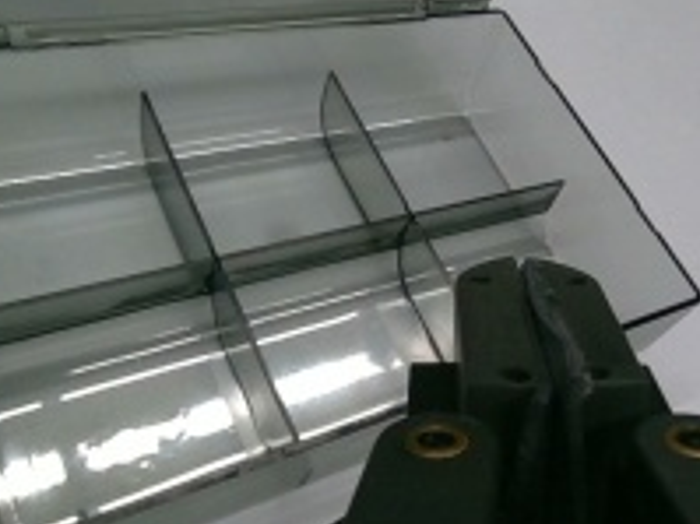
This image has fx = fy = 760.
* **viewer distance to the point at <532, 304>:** 11 cm
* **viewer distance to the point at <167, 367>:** 21 cm
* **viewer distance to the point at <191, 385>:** 21 cm
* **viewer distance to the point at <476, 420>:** 8 cm
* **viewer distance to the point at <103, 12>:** 22 cm
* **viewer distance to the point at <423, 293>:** 23 cm
